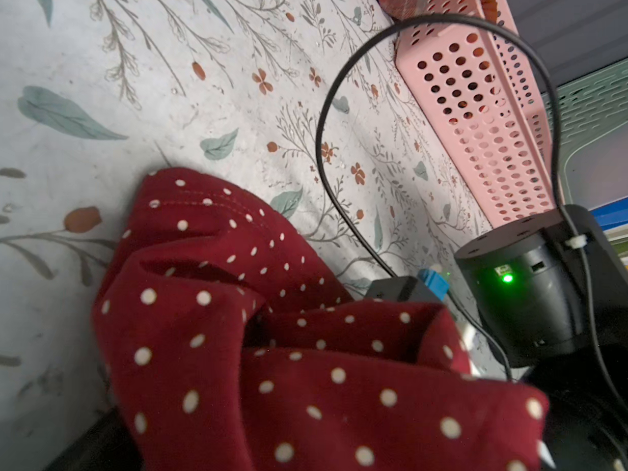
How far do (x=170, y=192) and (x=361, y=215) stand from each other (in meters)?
0.146

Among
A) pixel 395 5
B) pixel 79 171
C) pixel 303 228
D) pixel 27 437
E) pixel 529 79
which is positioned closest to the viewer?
pixel 27 437

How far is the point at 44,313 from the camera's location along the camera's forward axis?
93 millimetres

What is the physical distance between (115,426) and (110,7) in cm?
13.7

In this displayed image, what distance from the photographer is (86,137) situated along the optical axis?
0.110 meters

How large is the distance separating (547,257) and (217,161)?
177mm

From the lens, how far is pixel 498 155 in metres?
0.394

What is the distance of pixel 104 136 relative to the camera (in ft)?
0.377

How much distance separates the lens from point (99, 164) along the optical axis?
11.2 cm

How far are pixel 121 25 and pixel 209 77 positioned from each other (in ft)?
0.131

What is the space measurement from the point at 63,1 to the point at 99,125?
0.043 metres

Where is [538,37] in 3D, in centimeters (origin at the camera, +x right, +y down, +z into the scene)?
(37.5, -31.2, 59.5)

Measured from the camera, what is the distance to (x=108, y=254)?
10.9 cm

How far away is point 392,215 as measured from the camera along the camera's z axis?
27.5 cm

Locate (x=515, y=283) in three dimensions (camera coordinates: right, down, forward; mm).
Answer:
(108, 24, 195)

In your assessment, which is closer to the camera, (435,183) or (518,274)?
(518,274)

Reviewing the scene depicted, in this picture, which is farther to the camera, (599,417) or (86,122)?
(599,417)

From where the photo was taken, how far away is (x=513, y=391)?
0.212 feet

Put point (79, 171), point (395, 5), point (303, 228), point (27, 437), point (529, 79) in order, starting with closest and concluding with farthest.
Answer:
point (27, 437), point (79, 171), point (303, 228), point (395, 5), point (529, 79)

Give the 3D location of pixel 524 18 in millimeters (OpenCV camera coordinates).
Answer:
(340, -331, 574)

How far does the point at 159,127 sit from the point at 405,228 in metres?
0.208

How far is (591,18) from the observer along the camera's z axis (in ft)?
1.853

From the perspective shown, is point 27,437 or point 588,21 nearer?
point 27,437
